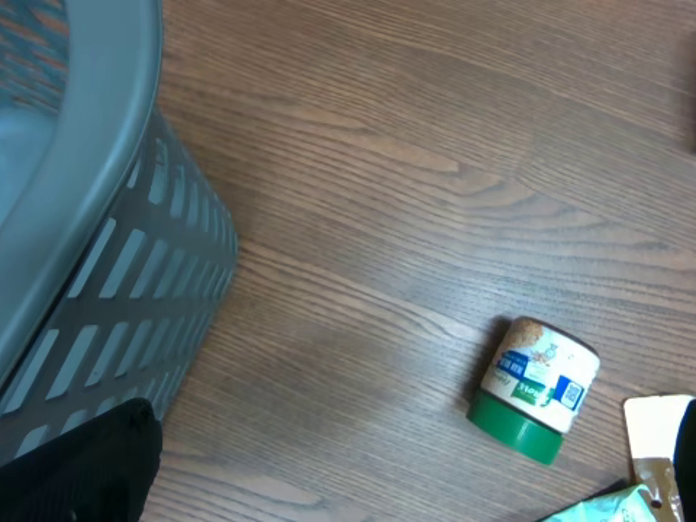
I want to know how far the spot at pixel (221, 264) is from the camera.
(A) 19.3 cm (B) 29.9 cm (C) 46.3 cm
B
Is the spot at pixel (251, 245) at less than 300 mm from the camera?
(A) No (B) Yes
A
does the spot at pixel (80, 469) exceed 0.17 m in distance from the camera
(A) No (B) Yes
A
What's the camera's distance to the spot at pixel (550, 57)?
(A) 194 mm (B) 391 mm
B
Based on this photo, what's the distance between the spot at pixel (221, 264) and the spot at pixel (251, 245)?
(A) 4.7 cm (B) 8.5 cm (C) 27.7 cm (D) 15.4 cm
B
